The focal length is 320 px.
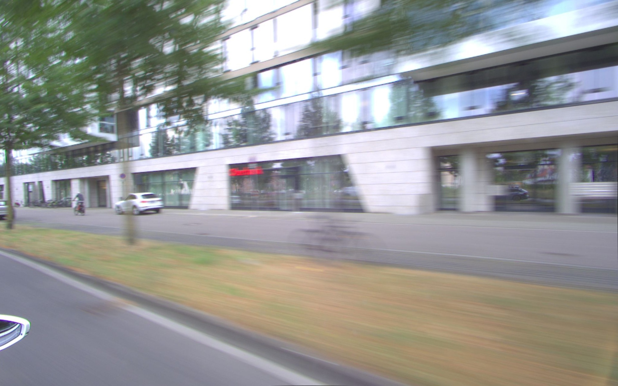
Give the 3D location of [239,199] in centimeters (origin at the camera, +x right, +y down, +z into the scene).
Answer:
(-555, 2, 2520)

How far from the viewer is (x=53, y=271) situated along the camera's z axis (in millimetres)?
6743

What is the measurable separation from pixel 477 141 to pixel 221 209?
1864 cm

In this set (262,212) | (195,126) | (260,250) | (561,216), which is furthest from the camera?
(262,212)

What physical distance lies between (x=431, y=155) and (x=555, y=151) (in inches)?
238

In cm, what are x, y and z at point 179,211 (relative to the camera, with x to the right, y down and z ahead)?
(-1042, 96, 2539)

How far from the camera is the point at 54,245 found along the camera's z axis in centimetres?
883

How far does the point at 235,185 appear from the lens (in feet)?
82.9

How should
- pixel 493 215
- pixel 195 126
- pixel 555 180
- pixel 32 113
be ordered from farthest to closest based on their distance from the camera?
1. pixel 555 180
2. pixel 493 215
3. pixel 32 113
4. pixel 195 126

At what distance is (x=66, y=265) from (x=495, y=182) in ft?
72.2

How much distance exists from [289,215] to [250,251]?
37.3ft

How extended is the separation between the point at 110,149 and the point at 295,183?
29.9 meters

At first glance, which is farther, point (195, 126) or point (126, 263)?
point (195, 126)

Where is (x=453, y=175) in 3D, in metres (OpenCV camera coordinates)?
(9.96, -1.55, 21.83)

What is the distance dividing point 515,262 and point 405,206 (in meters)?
11.0

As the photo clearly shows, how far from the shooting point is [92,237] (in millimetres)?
10555

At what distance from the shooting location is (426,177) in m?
16.8

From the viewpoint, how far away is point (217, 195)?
25717mm

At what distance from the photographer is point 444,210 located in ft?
60.9

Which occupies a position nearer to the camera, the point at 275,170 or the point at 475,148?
the point at 475,148

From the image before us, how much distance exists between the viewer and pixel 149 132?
31.2 metres

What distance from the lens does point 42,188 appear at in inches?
1836
